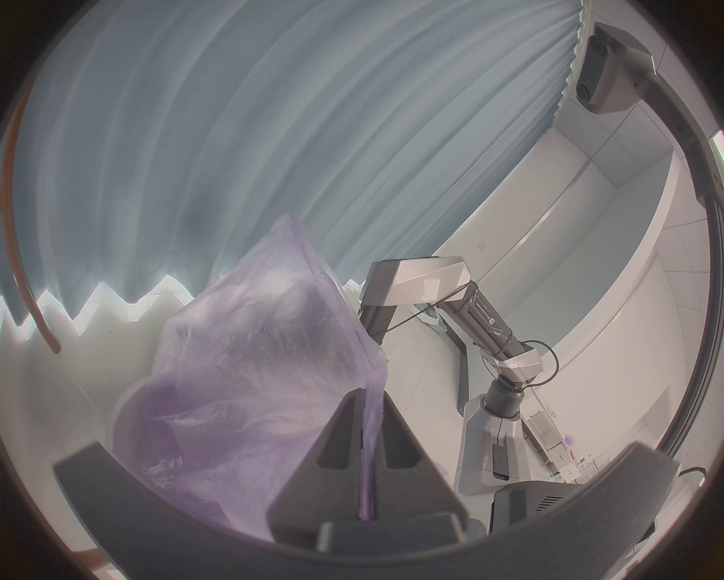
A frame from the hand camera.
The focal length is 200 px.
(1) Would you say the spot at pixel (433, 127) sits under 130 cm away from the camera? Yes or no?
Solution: yes
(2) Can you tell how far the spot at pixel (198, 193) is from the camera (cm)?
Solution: about 33.5 cm
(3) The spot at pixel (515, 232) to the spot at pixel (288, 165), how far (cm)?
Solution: about 211.6 cm
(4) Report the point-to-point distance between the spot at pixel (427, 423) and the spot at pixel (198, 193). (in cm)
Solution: about 122.2 cm
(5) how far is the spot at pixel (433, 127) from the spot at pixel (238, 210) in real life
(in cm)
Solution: about 69.1 cm
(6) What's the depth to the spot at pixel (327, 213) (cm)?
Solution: about 63.9 cm
